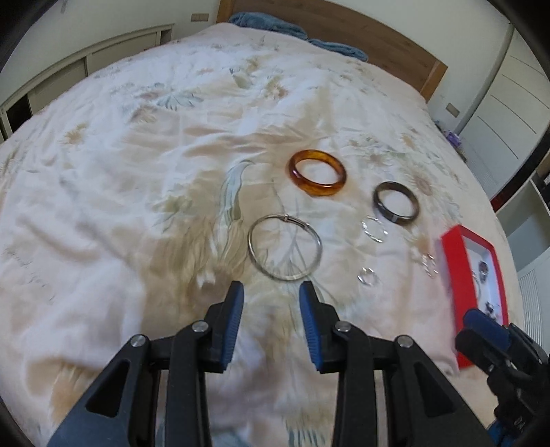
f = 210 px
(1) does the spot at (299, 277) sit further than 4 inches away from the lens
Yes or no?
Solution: yes
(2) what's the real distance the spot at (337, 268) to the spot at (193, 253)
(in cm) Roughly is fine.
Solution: ~13 centimeters
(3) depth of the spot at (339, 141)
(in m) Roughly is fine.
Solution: About 0.32 meters.
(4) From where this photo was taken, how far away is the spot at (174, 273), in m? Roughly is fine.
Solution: Depth: 0.14 meters.
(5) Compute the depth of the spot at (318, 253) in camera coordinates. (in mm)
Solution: About 198 millimeters from the camera.
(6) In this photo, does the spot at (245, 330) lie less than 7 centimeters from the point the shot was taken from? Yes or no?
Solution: no
